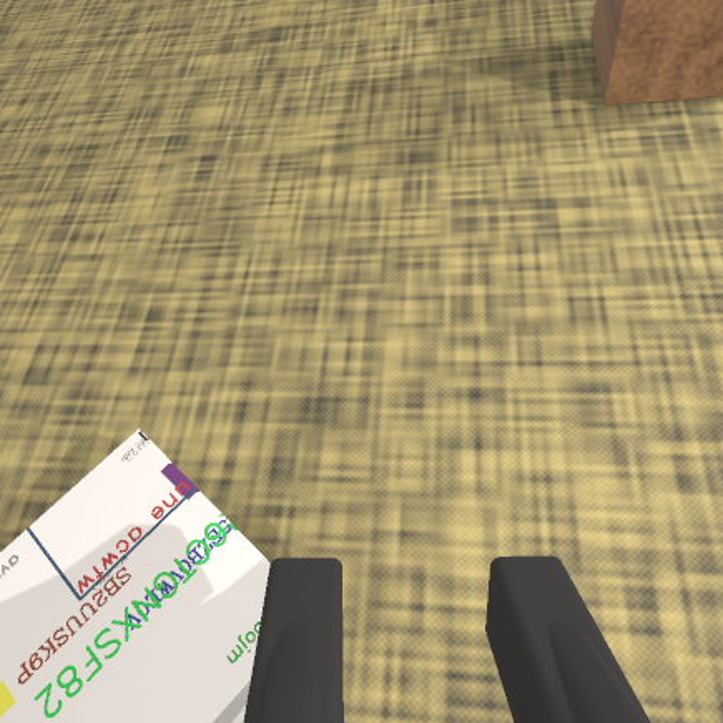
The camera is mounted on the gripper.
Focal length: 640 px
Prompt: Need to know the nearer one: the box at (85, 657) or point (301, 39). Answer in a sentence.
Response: Checking the box at (85, 657) against point (301, 39), the one with less depth is the box at (85, 657).

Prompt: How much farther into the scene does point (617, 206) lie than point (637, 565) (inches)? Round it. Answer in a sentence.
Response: Along the optical axis, point (617, 206) is offset behind point (637, 565) by 2 inches.

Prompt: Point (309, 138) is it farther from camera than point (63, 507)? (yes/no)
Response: Yes.

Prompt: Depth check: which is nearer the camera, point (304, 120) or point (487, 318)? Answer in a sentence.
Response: Looking at point (304, 120) and point (487, 318), the camera sits closer to point (487, 318).

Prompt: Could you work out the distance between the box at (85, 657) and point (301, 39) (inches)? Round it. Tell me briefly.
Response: From the box at (85, 657) to point (301, 39) it is 9 inches.

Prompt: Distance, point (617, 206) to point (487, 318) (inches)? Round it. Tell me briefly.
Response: From point (617, 206) to point (487, 318) it is 2 inches.

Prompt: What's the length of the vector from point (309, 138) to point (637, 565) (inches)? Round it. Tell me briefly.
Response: Straight-line distance, point (309, 138) to point (637, 565): 6 inches.

